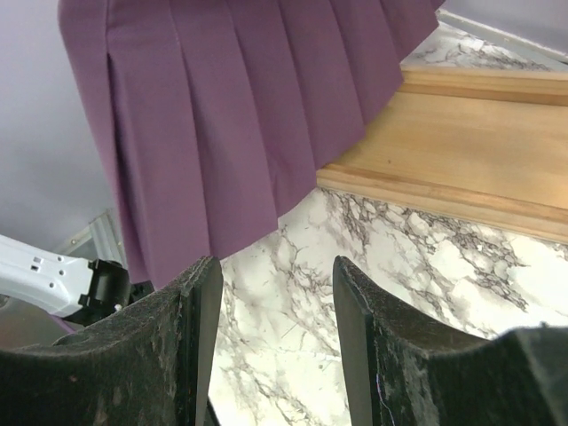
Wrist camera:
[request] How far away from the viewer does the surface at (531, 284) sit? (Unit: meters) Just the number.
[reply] 0.442
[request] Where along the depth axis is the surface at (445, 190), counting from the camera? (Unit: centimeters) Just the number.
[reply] 48.9
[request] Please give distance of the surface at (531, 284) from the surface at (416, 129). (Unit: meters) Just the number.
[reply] 0.290
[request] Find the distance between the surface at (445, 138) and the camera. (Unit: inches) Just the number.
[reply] 23.1
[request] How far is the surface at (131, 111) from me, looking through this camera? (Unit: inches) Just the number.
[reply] 12.6
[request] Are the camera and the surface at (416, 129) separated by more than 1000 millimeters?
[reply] no
